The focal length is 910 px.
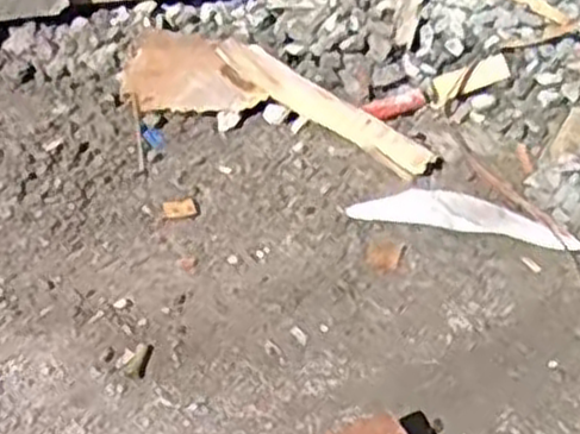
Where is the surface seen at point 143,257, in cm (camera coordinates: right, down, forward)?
(-13.6, 3.7, 84.0)

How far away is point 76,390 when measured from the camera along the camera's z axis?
2.366 ft

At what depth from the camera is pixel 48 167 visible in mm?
928

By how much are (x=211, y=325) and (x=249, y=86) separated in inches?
13.21

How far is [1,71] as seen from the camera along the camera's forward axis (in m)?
1.05

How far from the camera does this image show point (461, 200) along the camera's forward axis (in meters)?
0.92

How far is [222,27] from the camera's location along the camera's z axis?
1078 mm

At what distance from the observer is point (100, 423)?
69.9 cm

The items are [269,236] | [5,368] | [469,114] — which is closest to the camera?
[5,368]

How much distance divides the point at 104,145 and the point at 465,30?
44.1 centimetres

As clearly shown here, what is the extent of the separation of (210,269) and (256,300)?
0.185ft

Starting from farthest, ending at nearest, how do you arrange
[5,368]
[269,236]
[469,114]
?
[469,114], [269,236], [5,368]

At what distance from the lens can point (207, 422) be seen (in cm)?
70.9

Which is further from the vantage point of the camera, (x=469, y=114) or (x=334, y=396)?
(x=469, y=114)

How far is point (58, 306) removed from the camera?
2.585 ft

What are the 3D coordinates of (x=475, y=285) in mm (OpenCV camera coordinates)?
(172, 64, 845)

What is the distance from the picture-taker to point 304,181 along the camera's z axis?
37.09 inches

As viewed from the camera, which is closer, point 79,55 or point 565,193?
point 565,193

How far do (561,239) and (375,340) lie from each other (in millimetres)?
233

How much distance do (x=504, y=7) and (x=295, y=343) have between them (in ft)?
1.71

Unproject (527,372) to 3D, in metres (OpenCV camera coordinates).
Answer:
(0.200, 0.132, 0.773)

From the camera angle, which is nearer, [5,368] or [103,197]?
[5,368]

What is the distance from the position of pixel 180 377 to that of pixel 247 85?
0.40m
